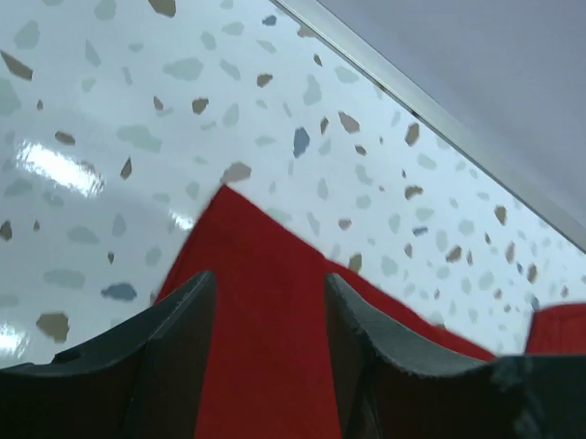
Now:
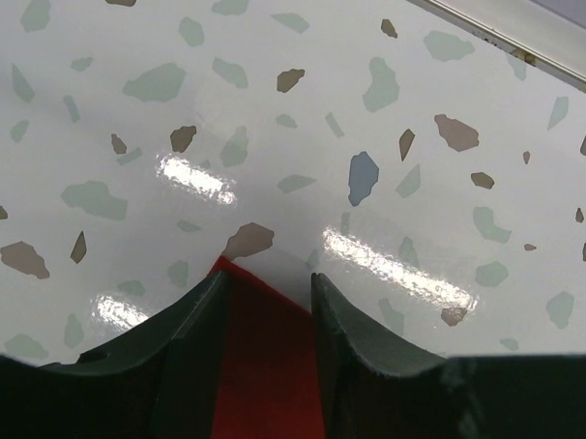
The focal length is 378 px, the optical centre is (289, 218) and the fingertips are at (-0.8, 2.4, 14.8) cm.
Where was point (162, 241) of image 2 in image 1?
[183, 168]
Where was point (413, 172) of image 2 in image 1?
[327, 142]
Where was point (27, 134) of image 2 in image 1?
[94, 88]
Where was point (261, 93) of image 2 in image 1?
[248, 85]
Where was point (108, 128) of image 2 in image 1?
[152, 92]
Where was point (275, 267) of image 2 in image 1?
[252, 189]
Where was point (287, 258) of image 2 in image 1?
[259, 185]
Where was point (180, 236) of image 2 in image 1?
[194, 166]
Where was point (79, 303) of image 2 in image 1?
[124, 208]
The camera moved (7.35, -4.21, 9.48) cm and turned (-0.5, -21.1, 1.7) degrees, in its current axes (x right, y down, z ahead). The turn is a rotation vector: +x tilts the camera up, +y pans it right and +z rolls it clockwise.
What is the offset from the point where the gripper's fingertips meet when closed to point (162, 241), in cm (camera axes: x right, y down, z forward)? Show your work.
Match in image 1: (183, 168)
Lens distortion: small
Corrected for the turn = (183, 168) rotated by (0.5, 21.1, -1.7) degrees = (323, 167)
Disparity in x = 323 - 162 = 161 px
Pixels from centre = 323 - 289 = 34 px
Depth = (focal length * move right - pixels from centre * move ahead) / disparity = (378 * 7.35 - 34 * 9.48) / 161 = (2778.3 - 322.32) / 161 = 2455.98 / 161 = 15.3 cm
Right of the camera = (x - centre x) * depth / focal length = (162 - 289) * 15.3 / 378 = -5.1 cm
Down from the camera = (y - centre y) * depth / focal length = (241 - 218) * 15.3 / 378 = 0.9 cm
Offset = (right, down, depth) - fingertips = (-5.1, 0.9, 15.3) - (-0.8, 2.4, 14.8) = (-4.3, -1.5, 0.5) cm
Would closing now pinch that exact spot? maybe
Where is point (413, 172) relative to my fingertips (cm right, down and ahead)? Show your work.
Match in image 1: (327, 142)
Lens distortion: small
Corrected for the turn = (327, 142) rotated by (0.5, 21.1, -1.7) degrees = (478, 126)
Disparity in x = 478 - 413 = 65 px
Pixels from centre = 478 - 289 = 189 px
Depth = (focal length * move right - pixels from centre * move ahead) / disparity = (378 * 7.35 - 189 * 9.48) / 65 = (2778.3 - 1791.72) / 65 = 986.58 / 65 = 15.2 cm
Right of the camera = (x - centre x) * depth / focal length = (413 - 289) * 15.2 / 378 = 5.0 cm
Down from the camera = (y - centre y) * depth / focal length = (172 - 218) * 15.2 / 378 = -1.8 cm
Offset = (right, down, depth) - fingertips = (5.0, -1.8, 15.2) - (-0.8, 2.4, 14.8) = (5.8, -4.2, 0.4) cm
Would closing now pinch that exact spot? no
